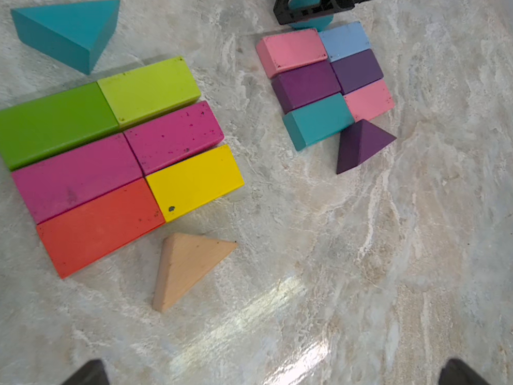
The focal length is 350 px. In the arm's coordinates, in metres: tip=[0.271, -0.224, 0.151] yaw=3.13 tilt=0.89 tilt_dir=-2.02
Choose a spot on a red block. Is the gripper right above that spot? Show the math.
Red block: at (89, 231)
Spot straight below the gripper: (171, 330)
Offset right in the image ≈ -0.053 m
Offset up in the image ≈ 0.050 m
Image right, in the arm's axes = (cos(yaw), sin(yaw)) = (cos(3.13), sin(3.13)) = (-1.000, 0.012)
Image up, in the arm's axes = (-sin(yaw), cos(yaw)) = (-0.012, -1.000)
Move = offset right × image right + offset up × image up = -0.053 × (-1.000, 0.012) + 0.050 × (-0.012, -1.000) = (0.052, -0.051) m
Target = tip + move = (0.271, -0.224) + (0.052, -0.051) = (0.323, -0.275) m
Distance to move = √(0.052² + (-0.051)²) = 0.073 m
Lined up (within 0.02 m)? 0.073 ≥ 0.02, so no
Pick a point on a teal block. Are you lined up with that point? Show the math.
Teal block: at (68, 31)
Spot straight below the gripper: (171, 330)
Offset right in the image ≈ -0.078 m
Offset up in the image ≈ 0.152 m
Image right, in the arm's axes = (cos(yaw), sin(yaw)) = (cos(3.13), sin(3.13)) = (-1.000, 0.012)
Image up, in the arm's axes = (-sin(yaw), cos(yaw)) = (-0.012, -1.000)
Move = offset right × image right + offset up × image up = -0.078 × (-1.000, 0.012) + 0.152 × (-0.012, -1.000) = (0.076, -0.153) m
Target = tip + move = (0.271, -0.224) + (0.076, -0.153) = (0.347, -0.377) m
Distance to move = √(0.076² + (-0.153)²) = 0.171 m
Lined up (within 0.02 m)? 0.171 ≥ 0.02, so no
